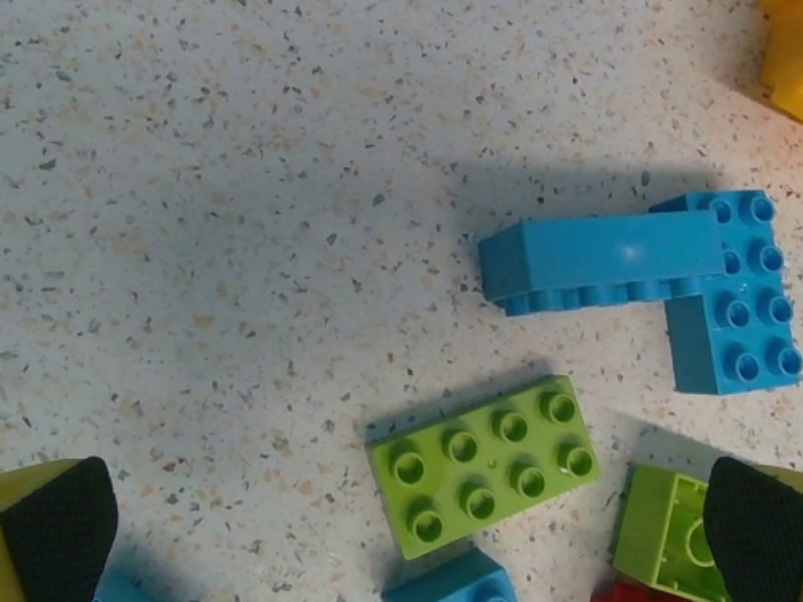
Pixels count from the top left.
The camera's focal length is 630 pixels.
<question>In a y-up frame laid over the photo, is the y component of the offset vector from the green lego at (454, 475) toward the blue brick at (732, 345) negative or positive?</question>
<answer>positive</answer>
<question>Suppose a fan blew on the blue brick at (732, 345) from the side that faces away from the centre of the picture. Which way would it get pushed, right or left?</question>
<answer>left</answer>
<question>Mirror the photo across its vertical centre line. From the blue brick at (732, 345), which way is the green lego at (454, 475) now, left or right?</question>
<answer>right</answer>
